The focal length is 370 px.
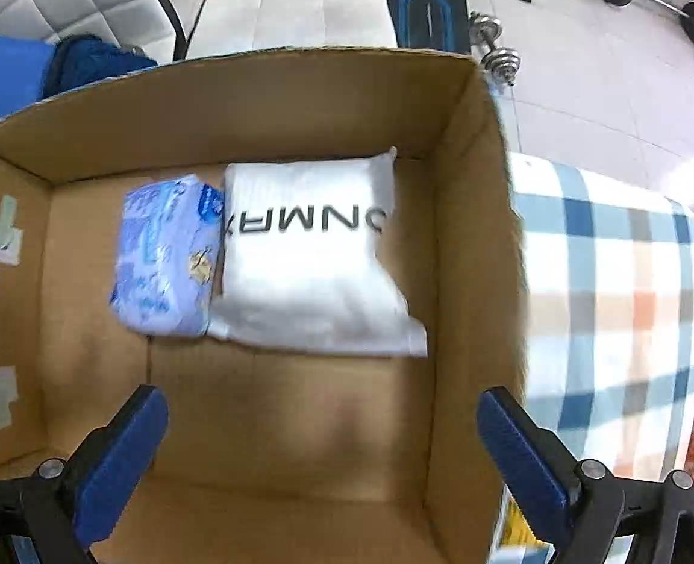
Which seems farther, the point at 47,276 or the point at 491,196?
the point at 47,276

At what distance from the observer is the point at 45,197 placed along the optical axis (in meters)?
0.235

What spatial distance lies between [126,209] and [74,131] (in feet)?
0.224

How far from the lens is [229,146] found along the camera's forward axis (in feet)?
0.728

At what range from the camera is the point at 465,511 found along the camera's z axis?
0.497 ft

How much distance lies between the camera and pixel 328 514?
0.670 feet

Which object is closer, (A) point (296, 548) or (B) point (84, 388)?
(A) point (296, 548)

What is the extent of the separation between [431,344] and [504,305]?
97 millimetres

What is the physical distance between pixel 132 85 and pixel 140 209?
0.075m

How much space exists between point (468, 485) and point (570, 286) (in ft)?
0.530

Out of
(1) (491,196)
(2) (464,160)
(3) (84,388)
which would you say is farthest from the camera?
(3) (84,388)

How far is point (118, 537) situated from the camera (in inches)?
5.63

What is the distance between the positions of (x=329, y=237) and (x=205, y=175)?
125 mm

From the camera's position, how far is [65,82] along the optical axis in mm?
490

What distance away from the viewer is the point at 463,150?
0.576 feet

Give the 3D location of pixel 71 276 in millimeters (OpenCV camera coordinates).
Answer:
(-219, -5, 237)

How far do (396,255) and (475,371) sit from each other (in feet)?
0.320

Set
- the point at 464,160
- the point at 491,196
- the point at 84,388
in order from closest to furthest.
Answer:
the point at 491,196, the point at 464,160, the point at 84,388

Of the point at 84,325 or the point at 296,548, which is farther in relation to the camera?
the point at 84,325

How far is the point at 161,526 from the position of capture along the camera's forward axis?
0.165 metres

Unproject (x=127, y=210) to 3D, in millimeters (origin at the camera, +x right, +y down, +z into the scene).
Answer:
(-133, -44, 195)

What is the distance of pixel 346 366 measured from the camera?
0.765 ft

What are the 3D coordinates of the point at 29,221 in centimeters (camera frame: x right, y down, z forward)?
(-25.8, -5.0, 21.9)
